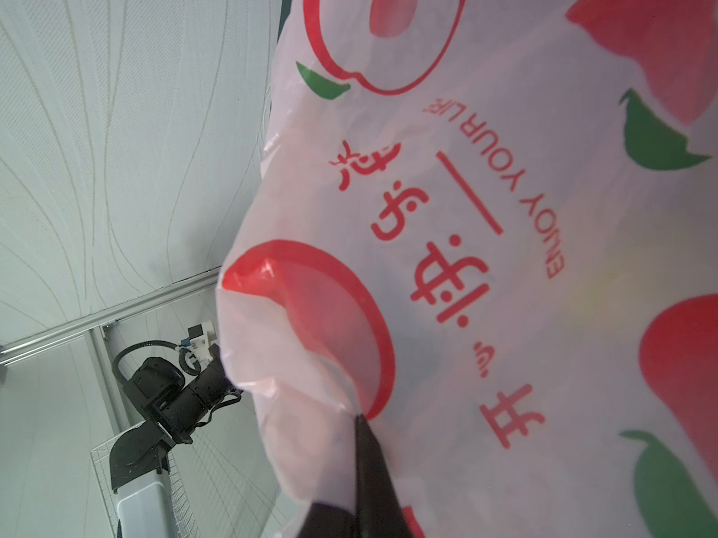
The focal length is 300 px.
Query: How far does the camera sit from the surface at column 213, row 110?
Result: 45.6 centimetres
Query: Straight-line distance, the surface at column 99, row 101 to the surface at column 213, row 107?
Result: 14.2 centimetres
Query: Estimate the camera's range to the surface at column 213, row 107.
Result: 45.3 centimetres
